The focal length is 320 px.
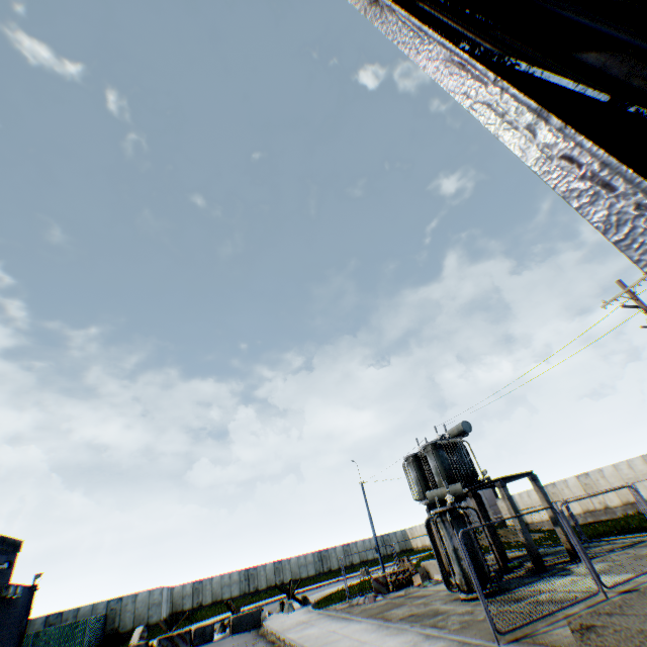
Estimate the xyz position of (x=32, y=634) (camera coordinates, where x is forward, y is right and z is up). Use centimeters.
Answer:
(2536, -2278, -2437)

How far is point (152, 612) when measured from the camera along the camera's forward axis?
32.3 meters

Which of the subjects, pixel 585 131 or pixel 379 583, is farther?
pixel 379 583

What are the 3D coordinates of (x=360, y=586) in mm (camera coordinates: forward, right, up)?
(22406, 2556, -18240)

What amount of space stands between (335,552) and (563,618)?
5148 cm

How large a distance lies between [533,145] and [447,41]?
3.98 ft

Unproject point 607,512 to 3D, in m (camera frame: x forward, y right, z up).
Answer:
(27.67, 24.26, -16.13)

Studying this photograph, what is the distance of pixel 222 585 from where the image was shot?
4438 cm

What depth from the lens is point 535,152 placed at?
64.3 inches

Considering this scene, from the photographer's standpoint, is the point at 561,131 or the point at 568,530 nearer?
the point at 561,131

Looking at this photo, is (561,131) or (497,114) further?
(497,114)

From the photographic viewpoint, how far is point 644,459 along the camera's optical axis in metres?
25.4

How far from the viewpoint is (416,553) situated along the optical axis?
44.9m

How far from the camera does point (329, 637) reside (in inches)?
458

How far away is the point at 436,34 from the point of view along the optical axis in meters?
2.34

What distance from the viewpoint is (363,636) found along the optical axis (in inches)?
418

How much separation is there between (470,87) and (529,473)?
1909 cm

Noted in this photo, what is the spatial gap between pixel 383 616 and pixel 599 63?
60.9 feet

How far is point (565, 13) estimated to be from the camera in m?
6.19

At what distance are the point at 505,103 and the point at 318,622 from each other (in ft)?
65.2

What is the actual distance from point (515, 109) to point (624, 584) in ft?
44.0

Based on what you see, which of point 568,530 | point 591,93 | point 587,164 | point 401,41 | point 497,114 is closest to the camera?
point 587,164

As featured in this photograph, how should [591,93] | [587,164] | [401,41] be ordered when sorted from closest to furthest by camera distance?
1. [587,164]
2. [401,41]
3. [591,93]
